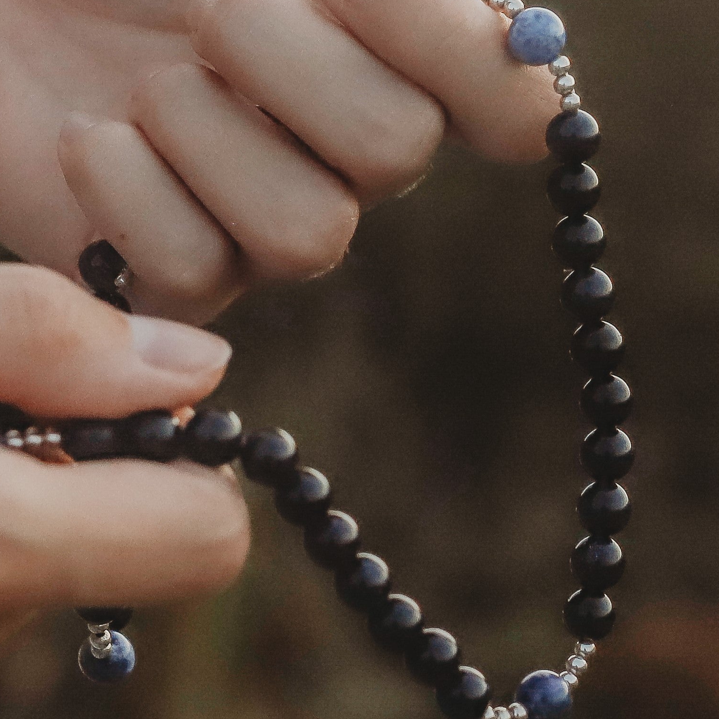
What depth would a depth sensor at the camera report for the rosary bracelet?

35.1cm

